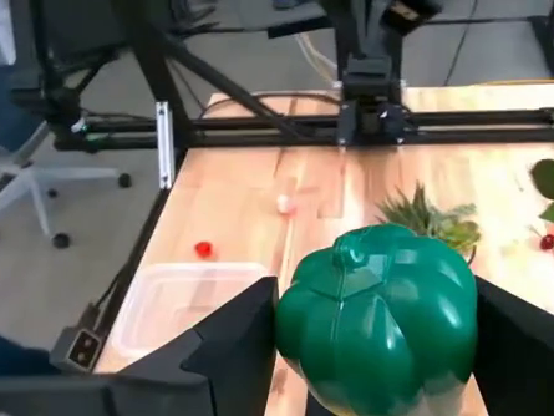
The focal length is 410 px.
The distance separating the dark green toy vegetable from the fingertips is 28 millimeters.
